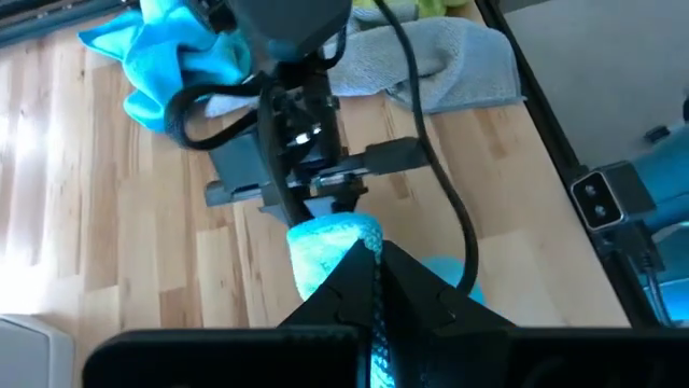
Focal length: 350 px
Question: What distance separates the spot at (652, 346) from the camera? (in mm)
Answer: Approx. 35 mm.

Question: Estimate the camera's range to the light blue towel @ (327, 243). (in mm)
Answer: Approx. 110 mm.

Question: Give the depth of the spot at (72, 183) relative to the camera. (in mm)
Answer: Approx. 400 mm.

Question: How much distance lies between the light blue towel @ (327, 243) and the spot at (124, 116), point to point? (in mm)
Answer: Approx. 422 mm.

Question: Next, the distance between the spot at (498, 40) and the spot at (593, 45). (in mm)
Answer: Approx. 1258 mm.

